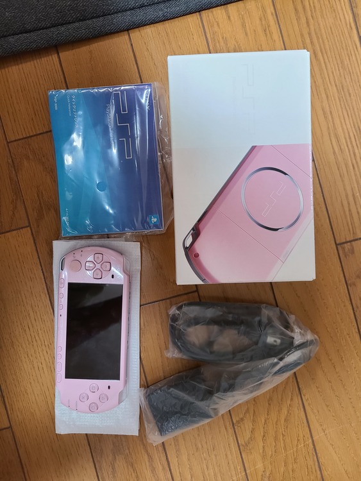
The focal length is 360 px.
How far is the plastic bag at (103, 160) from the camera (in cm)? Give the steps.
Endpoints: (112, 86), (112, 234)
Physical size ≈ 15.1 cm
Size in the image = 234 - 86 = 148 px
Depth = focal length · physical size / size in the image = 360 · 15.1 / 148 = 36.7 cm
